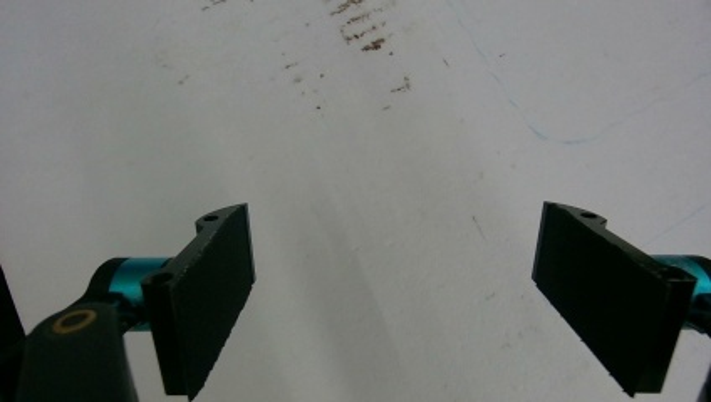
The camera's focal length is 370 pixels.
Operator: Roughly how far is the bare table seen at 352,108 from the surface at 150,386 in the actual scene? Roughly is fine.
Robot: 186 millimetres.
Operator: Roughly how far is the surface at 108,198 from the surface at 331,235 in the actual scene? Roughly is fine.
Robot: 125 millimetres.
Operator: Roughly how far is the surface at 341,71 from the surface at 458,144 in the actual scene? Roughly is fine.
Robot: 86 millimetres.
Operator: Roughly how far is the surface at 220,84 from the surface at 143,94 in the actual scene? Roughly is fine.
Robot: 45 millimetres.
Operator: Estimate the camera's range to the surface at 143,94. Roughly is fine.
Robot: 214 millimetres.
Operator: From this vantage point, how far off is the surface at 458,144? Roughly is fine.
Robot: 223 millimetres.
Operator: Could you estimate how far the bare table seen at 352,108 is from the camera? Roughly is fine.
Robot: 223 millimetres.
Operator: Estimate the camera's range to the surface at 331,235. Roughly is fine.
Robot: 205 millimetres.
